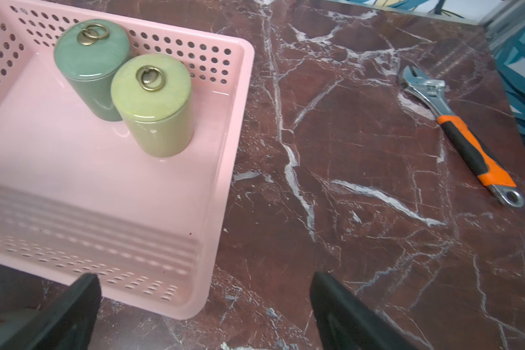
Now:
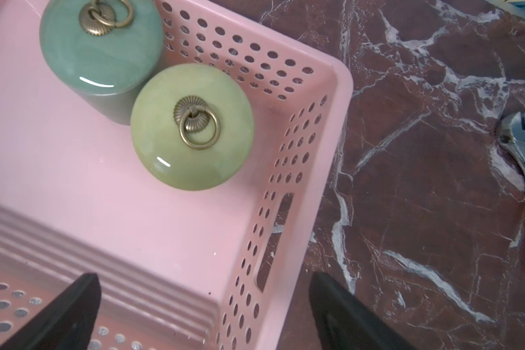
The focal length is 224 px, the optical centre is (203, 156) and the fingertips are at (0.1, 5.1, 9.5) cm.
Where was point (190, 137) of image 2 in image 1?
[146, 86]
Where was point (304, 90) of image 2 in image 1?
[233, 69]
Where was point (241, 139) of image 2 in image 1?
[181, 85]
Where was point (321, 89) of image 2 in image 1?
[240, 62]
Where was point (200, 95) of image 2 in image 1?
[151, 64]
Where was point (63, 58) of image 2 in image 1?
[68, 64]
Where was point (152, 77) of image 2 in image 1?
[123, 64]
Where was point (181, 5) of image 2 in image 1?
[140, 28]
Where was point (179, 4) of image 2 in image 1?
[139, 28]
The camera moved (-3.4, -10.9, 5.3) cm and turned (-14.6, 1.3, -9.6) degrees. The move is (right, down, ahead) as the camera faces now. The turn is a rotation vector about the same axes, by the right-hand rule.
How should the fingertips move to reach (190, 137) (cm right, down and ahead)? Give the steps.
Match in image 1: (146, 86)
Lens distortion: small
Corrected for the turn = (146, 86) rotated by (14.6, -1.3, 9.6) degrees = (152, 5)
Disparity in y = 5 - 137 = -132 px
Pixels from centre = 5 - 156 = -151 px
Depth = (focal length * move down - pixels from centre * move ahead) / disparity = (224 * (-10.9) - (-151) * 5.3) / (-132) = (-2441.6 - (-800.3)) / (-132) = -1641.3 / (-132) = 12.4 cm
Right of the camera = (x - centre x) * depth / focal length = (190 - 203) * 12.4 / 224 = -0.7 cm
Down from the camera = (y - centre y) * depth / focal length = (137 - 156) * 12.4 / 224 = -1.1 cm
From the fingertips = (right, down, depth) - fingertips = (-0.7, -1.1, 12.4) - (0.1, 5.1, 9.5) = (-0.8, -6.2, 2.9) cm
If I closed now, would that point be between the fingertips? no
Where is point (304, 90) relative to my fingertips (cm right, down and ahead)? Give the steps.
Match in image 1: (233, 69)
Lens distortion: small
Corrected for the turn = (233, 69) rotated by (14.6, -1.3, 9.6) degrees = (253, 2)
Disparity in y = 2 - 90 = -88 px
Pixels from centre = 2 - 156 = -154 px
Depth = (focal length * move down - pixels from centre * move ahead) / disparity = (224 * (-10.9) - (-154) * 5.3) / (-88) = (-2441.6 - (-816.2)) / (-88) = -1625.4 / (-88) = 18.5 cm
Right of the camera ~ 8.3 cm
Down from the camera ~ -5.1 cm
From the fingertips = (right, down, depth) - fingertips = (8.3, -5.1, 18.5) - (0.1, 5.1, 9.5) = (8.2, -10.2, 9.0) cm
If I closed now, would that point be between the fingertips? no
